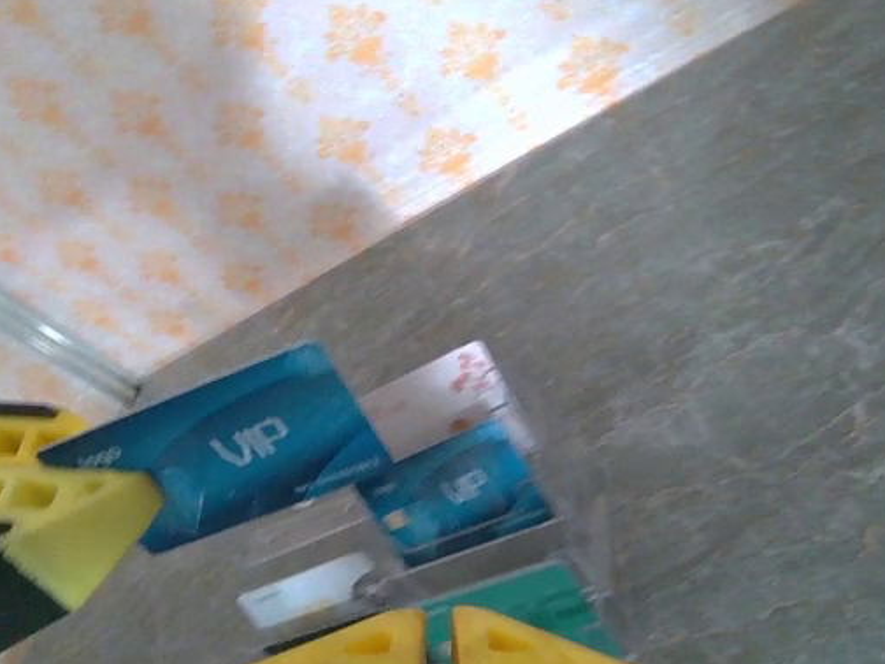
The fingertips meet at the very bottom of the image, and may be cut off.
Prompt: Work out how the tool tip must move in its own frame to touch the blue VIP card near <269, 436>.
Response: left: 4.7 cm, then down: 2.4 cm, then forward: 9.6 cm

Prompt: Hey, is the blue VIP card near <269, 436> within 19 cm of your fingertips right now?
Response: yes

